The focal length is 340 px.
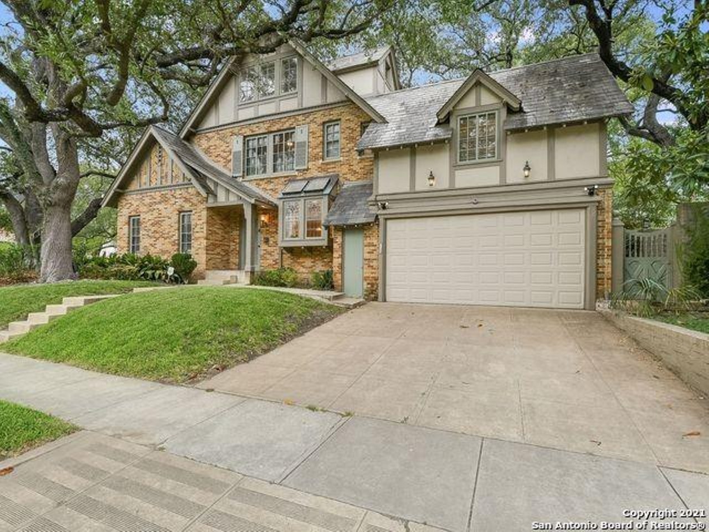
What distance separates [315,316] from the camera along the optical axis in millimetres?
7941

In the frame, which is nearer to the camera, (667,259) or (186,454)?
(186,454)

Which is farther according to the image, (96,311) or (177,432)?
(96,311)

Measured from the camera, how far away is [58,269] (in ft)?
38.8

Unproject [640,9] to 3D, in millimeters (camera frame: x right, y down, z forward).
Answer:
(9941, -8938, 11906)

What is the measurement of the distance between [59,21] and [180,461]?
410 inches

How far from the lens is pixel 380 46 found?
15055mm

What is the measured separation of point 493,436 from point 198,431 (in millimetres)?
2662

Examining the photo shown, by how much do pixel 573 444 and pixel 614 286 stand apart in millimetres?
7268

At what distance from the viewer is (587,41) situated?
45.4 feet

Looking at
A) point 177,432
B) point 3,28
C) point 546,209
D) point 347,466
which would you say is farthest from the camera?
point 3,28

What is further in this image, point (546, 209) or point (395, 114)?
point (395, 114)

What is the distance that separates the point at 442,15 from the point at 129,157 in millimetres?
12664

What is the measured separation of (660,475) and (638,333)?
4.24 metres

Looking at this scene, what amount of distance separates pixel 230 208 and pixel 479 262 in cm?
934

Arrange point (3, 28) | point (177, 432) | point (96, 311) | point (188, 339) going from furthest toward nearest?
point (3, 28) → point (96, 311) → point (188, 339) → point (177, 432)

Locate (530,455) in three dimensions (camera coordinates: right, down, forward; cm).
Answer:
(138, 149, 269)

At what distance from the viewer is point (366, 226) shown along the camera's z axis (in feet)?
35.6

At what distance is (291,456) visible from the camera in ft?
8.91

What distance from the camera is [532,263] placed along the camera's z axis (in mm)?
8961

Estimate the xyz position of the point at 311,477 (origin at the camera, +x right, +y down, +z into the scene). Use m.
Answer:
(-0.31, 1.51, 2.45)

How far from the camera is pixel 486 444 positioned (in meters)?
2.87

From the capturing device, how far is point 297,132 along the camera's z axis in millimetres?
12938
